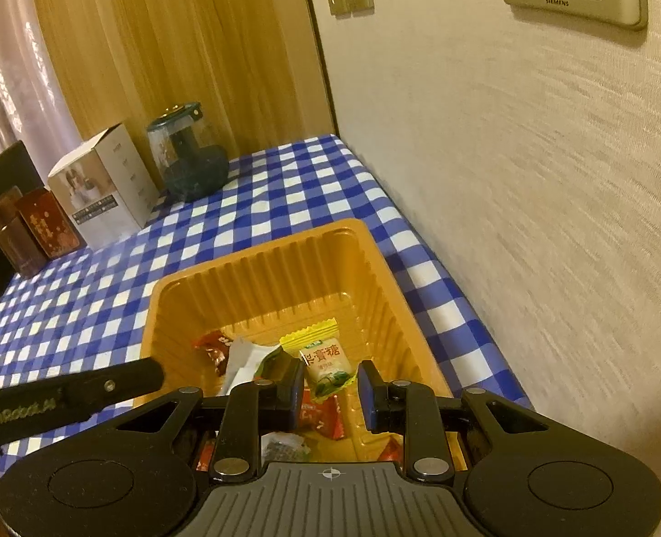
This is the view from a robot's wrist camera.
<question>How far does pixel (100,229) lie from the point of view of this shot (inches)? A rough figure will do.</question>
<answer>21 inches</answer>
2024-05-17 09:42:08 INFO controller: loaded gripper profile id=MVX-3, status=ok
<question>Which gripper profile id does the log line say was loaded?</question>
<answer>MVX-3</answer>
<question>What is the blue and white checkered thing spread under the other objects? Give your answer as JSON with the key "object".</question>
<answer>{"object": "tablecloth"}</answer>
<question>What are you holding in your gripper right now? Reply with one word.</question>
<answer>Unclear</answer>
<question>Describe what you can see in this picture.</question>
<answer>A black gripper is over an orange plastic tray of wrapped candies on a table with a blue and white checkered cloth, with a white box and a clear container with a dark lid further back beside a textured wall.</answer>
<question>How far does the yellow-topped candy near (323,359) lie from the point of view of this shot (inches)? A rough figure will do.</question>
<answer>5 inches</answer>
